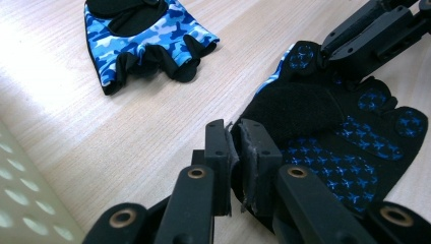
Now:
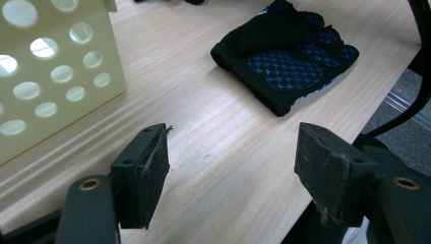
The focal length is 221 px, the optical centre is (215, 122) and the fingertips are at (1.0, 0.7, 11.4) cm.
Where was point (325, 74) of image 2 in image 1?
[383, 178]
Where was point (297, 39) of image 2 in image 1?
[325, 123]
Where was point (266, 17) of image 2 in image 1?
[279, 91]
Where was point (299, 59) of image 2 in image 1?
[333, 150]
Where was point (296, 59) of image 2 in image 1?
[329, 151]
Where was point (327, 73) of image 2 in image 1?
[386, 175]
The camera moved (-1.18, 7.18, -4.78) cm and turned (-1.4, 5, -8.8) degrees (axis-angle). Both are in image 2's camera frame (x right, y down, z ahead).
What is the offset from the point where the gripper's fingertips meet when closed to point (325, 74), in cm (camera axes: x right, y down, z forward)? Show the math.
In image 1: (383, 178)
Lens distortion: small
With the camera's turn undone = (383, 178) rotated by (1.4, -5, 8.8) degrees = (344, 191)
Disparity in y = 191 - 74 = 117 px
Pixels from centre = 191 - 122 = 69 px
Depth = (focal length × move down - pixels from centre × move ahead) / disparity = (221 × 7.18 - 69 × (-4.78)) / 117 = (1586.78 - (-329.82)) / 117 = 1916.6 / 117 = 16.4 cm
Right of the camera = (x - centre x) × depth / focal length = (325 - 215) × 16.4 / 221 = 8.2 cm
Down from the camera = (y - centre y) × depth / focal length = (74 - 122) × 16.4 / 221 = -3.6 cm
From the fingertips = (right, down, depth) - fingertips = (8.2, -3.6, 16.4) - (1.0, 0.7, 11.4) = (7.2, -4.3, 5.0) cm
Between the fingers? no
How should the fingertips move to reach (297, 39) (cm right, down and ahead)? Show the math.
In image 1: (325, 123)
Lens distortion: small
With the camera's turn undone = (325, 123) rotated by (1.4, -5, 8.8) degrees = (301, 132)
Disparity in y = 132 - 39 = 93 px
Pixels from centre = 132 - 122 = 10 px
Depth = (focal length × move down - pixels from centre × move ahead) / disparity = (221 × 7.18 - 10 × (-4.78)) / 93 = (1586.78 - (-47.8)) / 93 = 1634.58 / 93 = 17.6 cm
Right of the camera = (x - centre x) × depth / focal length = (297 - 215) × 17.6 / 221 = 6.5 cm
Down from the camera = (y - centre y) × depth / focal length = (39 - 122) × 17.6 / 221 = -6.6 cm
From the fingertips = (right, down, depth) - fingertips = (6.5, -6.6, 17.6) - (1.0, 0.7, 11.4) = (5.5, -7.3, 6.2) cm
Between the fingers? no
